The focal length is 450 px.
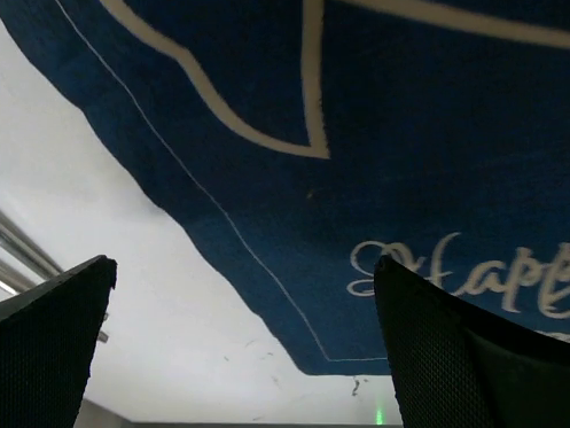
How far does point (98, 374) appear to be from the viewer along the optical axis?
338 millimetres

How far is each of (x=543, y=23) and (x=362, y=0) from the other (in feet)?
0.124

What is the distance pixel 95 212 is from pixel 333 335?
4.83 inches

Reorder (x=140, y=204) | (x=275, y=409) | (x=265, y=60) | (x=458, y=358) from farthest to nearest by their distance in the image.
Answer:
(x=275, y=409) > (x=140, y=204) > (x=265, y=60) > (x=458, y=358)

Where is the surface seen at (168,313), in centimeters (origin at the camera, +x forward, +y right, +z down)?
(23.5, -6.2, 5.3)

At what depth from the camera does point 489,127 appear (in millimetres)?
118

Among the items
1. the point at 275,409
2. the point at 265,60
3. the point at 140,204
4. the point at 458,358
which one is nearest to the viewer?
the point at 458,358

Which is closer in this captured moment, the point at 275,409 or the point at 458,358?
the point at 458,358

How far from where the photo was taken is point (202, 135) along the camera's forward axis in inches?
5.25

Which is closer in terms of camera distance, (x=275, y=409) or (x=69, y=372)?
(x=69, y=372)

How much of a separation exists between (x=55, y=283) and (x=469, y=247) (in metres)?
0.129

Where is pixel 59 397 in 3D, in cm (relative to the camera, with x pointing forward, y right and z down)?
(10.7, -5.6, 4.5)

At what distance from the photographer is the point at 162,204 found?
16.2 cm

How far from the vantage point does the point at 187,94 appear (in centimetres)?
12.3

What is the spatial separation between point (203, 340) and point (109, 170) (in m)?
0.133

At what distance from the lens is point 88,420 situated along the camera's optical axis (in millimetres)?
465

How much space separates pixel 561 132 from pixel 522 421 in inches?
3.11

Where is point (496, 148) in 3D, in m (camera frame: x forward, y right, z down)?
(0.123, 0.056, -0.017)

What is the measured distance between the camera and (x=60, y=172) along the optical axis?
0.160m

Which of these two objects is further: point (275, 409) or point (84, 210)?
point (275, 409)

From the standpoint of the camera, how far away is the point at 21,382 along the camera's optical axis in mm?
90

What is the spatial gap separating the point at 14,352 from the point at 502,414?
0.090 meters

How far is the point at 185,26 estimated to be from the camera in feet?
0.352
